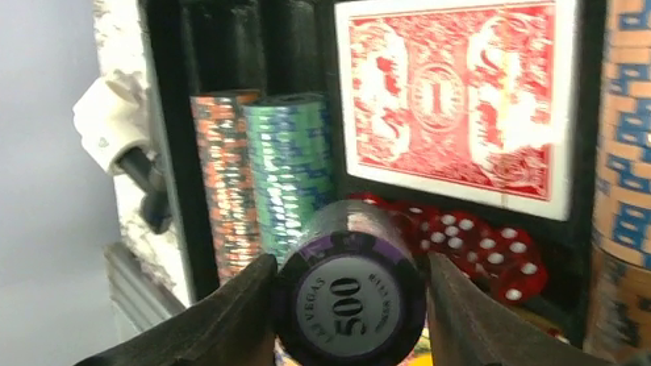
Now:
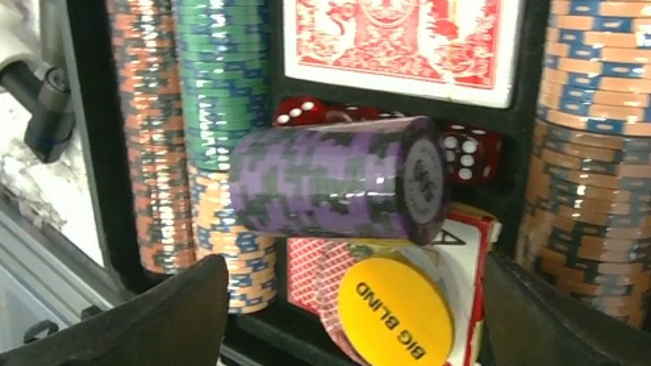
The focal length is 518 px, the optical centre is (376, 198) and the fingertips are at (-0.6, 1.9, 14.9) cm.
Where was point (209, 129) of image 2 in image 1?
[279, 226]
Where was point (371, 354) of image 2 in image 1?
out of view
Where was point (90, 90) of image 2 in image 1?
[181, 183]
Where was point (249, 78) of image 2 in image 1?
[314, 178]
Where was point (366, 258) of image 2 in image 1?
[424, 354]
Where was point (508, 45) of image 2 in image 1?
[561, 156]
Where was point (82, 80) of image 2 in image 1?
[175, 175]
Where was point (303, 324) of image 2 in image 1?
out of view
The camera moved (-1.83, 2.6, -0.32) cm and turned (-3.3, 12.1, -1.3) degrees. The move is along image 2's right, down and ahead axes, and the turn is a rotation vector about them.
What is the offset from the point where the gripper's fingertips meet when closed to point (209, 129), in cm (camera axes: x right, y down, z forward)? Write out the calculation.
Same point in image 1: (279, 226)
Lens distortion: small
Corrected for the turn = (279, 226) rotated by (3.3, -12.1, 1.3) degrees = (159, 193)
Parallax in y = 193 - 129 = 64 px
Pixels from centre = 193 - 198 = -5 px
Depth = (focal length * move down - pixels from centre * move ahead) / parallax = (518 * 2.6 - (-5) * (-0.32)) / 64 = (1346.8 - 1.6) / 64 = 1345.2 / 64 = 21.0 cm
Right of the camera = (x - centre x) * depth / focal length = (209 - 376) * 21.0 / 518 = -6.8 cm
Down from the camera = (y - centre y) * depth / focal length = (129 - 198) * 21.0 / 518 = -2.8 cm
Offset = (right, down, depth) - fingertips = (-6.8, -2.8, 21.0) - (-0.6, 1.9, 14.9) = (-6.2, -4.7, 6.1) cm
Between the fingers? no
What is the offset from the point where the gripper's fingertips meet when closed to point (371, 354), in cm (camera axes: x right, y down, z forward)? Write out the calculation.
Same point in image 1: out of view, so can't triangulate
Depth by eye: about 19.7 cm
Right of the camera = (x - centre x) * depth / focal length = (371 - 376) * 19.7 / 518 = -0.2 cm
Down from the camera = (y - centre y) * depth / focal length = (354 - 198) * 19.7 / 518 = 5.9 cm
Offset = (right, down, depth) - fingertips = (-0.2, 5.9, 19.7) - (-0.6, 1.9, 14.9) = (0.4, 4.0, 4.8) cm
Between the fingers? no
